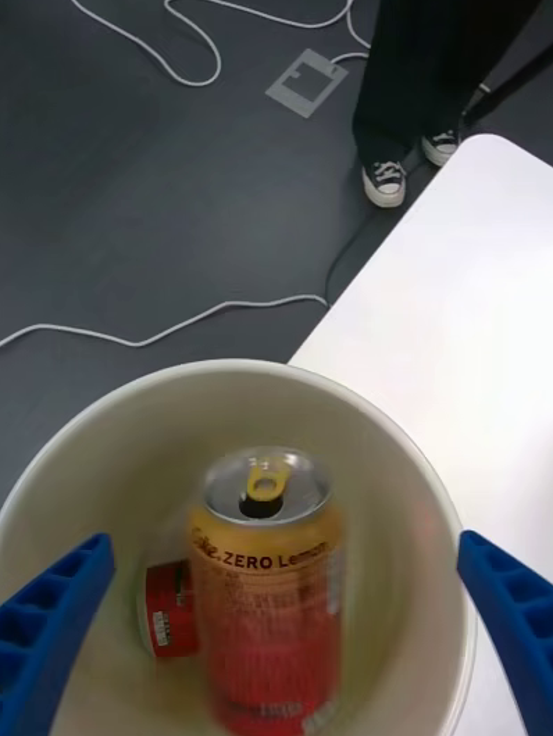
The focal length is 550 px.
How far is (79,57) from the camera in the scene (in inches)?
63.46

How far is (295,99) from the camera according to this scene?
5.186 feet

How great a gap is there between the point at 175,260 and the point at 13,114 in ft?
2.133

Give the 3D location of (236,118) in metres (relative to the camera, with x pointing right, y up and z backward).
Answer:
(-0.109, 0.693, -1.549)

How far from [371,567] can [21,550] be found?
0.201 m

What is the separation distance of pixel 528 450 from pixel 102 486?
1.291 ft

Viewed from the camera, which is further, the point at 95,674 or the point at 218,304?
the point at 218,304

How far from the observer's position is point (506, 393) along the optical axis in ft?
1.710

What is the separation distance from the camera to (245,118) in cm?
155.0

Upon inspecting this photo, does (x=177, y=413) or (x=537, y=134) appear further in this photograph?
(x=537, y=134)

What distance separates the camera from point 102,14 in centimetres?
167.3

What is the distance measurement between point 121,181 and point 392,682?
144.1 cm

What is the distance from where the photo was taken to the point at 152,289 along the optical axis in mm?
1356

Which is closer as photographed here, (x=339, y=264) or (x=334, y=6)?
(x=339, y=264)

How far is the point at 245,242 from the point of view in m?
1.411

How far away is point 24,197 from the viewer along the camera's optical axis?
56.69 inches

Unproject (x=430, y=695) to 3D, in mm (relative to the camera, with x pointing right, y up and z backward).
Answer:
(67, -142, -228)
